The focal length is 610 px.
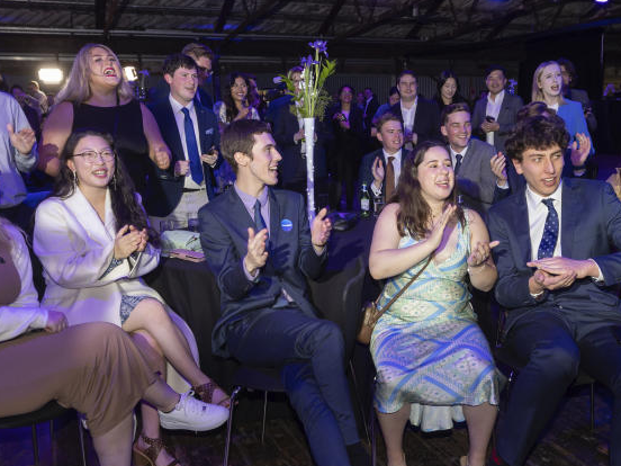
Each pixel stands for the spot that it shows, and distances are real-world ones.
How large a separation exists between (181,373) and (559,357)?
160 centimetres

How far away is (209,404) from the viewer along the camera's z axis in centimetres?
264

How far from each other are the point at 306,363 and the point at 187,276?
801 mm

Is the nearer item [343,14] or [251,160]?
[251,160]

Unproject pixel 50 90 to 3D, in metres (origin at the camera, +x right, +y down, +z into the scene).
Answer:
(-6.66, -3.66, 17.24)

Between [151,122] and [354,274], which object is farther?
[151,122]

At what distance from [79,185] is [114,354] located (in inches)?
32.2

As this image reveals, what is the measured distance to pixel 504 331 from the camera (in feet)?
8.27

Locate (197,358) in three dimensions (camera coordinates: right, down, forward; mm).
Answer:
(-509, 579, 2884)

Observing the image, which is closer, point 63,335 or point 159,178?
point 63,335

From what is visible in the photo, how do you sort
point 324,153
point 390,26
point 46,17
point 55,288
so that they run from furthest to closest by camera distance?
point 390,26 → point 46,17 → point 324,153 → point 55,288

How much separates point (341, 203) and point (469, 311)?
6704 millimetres

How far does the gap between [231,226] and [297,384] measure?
76 cm

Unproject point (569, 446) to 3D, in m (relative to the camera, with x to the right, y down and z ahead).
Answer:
(1.20, 0.99, 2.68)

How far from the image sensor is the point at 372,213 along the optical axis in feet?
14.0

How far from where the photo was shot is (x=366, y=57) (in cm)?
1947

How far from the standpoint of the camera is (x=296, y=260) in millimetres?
2785

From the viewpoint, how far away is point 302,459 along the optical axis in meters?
2.79

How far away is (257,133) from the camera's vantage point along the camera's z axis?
2.76 meters

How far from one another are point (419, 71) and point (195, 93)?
17.5 meters

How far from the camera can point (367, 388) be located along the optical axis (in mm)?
2925

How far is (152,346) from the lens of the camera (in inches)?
107

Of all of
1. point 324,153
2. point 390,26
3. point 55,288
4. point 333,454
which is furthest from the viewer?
point 390,26
